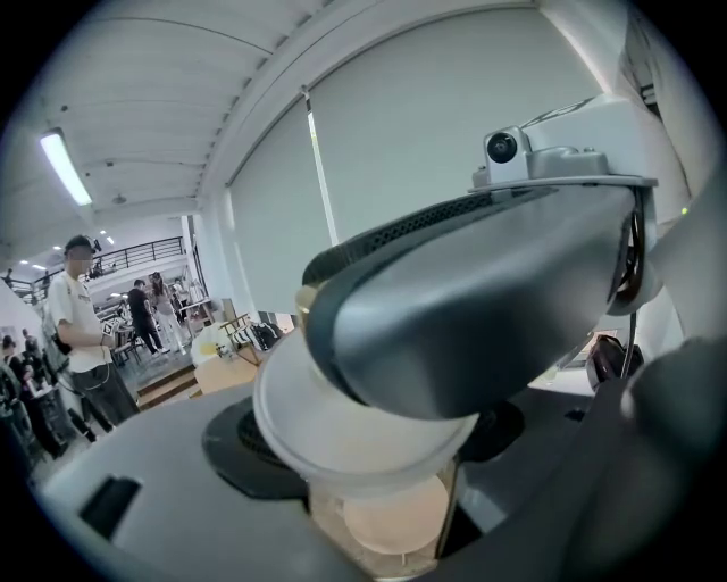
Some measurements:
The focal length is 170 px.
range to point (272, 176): 131.5cm
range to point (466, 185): 65.9cm
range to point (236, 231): 196.5cm
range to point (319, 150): 99.3cm
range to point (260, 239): 163.9cm
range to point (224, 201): 186.2cm
